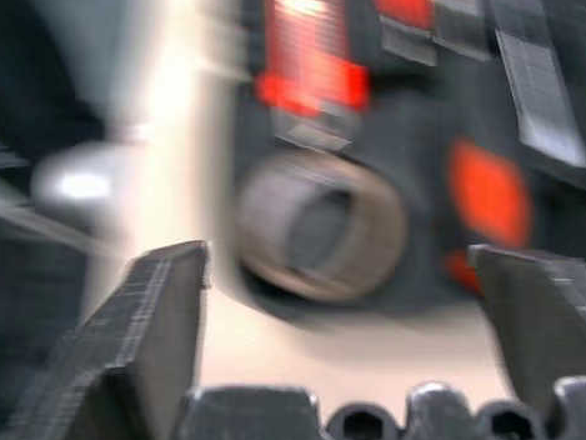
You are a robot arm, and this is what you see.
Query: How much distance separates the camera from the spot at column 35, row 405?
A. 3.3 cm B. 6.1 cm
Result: B.
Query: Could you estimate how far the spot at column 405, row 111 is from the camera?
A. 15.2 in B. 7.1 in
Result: B.
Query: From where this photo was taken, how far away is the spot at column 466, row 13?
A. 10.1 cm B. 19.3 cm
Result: B.
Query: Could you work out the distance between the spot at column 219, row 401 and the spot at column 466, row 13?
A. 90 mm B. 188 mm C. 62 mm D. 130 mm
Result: B.
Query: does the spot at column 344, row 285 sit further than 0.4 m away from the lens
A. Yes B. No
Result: B.
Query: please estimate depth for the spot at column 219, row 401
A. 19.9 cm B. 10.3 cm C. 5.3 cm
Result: C.
